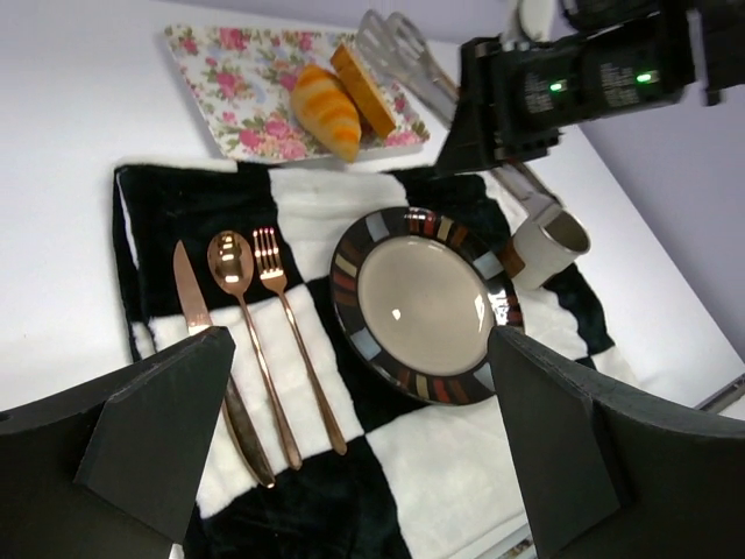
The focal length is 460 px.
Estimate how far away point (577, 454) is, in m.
0.084
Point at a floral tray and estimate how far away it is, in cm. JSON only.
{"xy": [221, 82], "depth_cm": 52.9}
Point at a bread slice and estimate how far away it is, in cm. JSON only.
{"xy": [362, 86], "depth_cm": 52.3}
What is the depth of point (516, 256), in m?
0.532
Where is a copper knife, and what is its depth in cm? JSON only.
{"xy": [192, 292], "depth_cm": 37.7}
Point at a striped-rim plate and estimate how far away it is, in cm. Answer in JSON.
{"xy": [349, 273], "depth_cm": 44.3}
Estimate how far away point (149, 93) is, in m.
0.480
